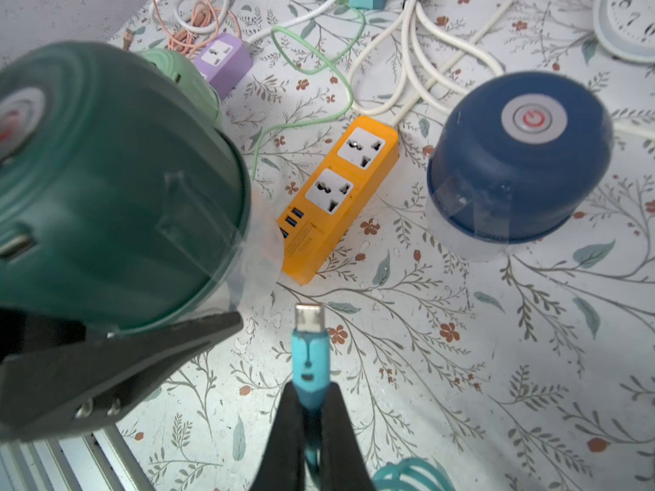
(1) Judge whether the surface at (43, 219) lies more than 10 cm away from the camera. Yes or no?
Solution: No.
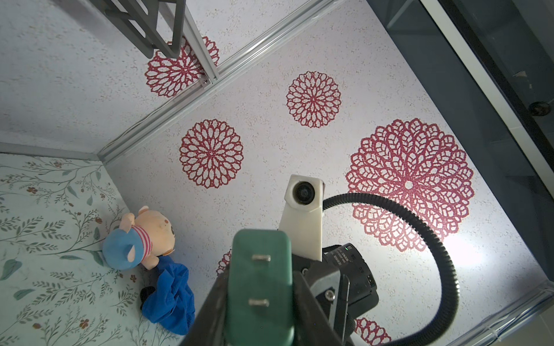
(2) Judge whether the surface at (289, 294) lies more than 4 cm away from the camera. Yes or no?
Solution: Yes.
